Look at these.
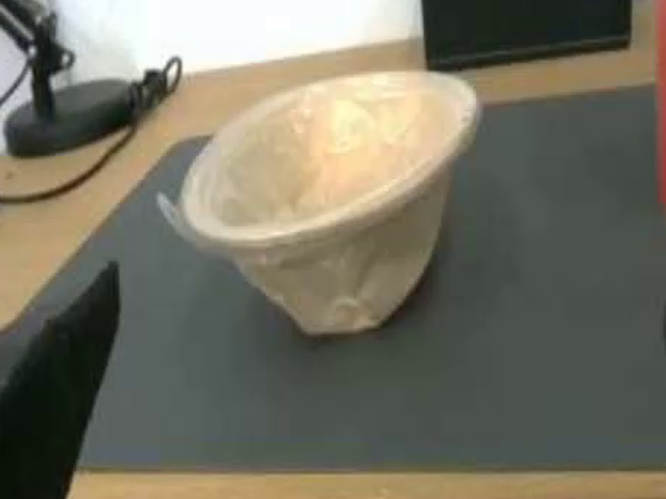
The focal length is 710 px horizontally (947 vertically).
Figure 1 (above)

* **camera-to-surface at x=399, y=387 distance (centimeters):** 33.0
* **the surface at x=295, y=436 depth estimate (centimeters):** 31.8
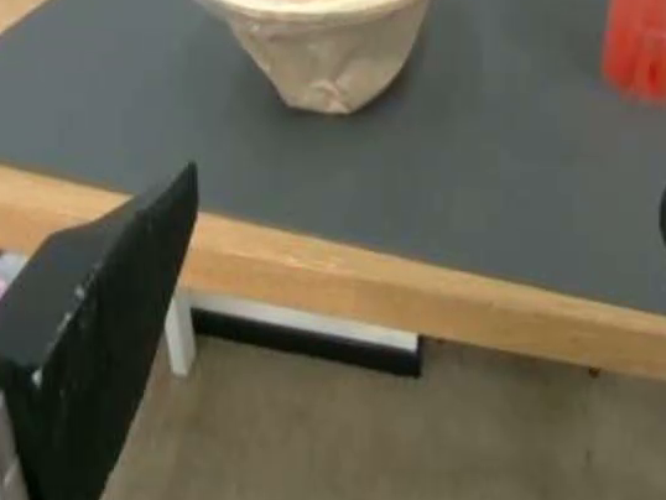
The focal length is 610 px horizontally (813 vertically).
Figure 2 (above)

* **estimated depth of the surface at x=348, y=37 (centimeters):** 30.1
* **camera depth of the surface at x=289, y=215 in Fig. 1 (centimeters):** 41.9
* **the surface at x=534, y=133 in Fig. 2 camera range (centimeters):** 34.8
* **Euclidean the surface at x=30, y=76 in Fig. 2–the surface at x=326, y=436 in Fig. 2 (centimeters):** 90.5
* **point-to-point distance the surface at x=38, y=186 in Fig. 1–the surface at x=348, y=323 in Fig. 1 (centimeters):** 42.6
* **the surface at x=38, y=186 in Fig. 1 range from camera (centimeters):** 67.1
